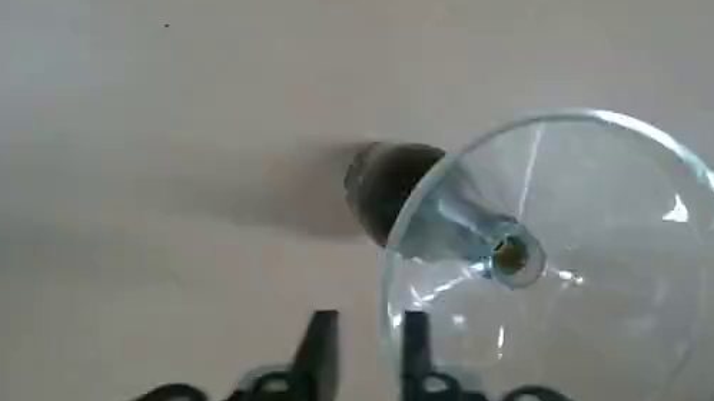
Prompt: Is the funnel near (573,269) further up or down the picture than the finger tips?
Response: In the picture, the funnel near (573,269) appears further up.

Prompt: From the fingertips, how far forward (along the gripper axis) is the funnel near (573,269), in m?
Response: The funnel near (573,269) is 0.095 meters ahead.

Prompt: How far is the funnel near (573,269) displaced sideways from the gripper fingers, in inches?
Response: Probably 3.3 inches right.

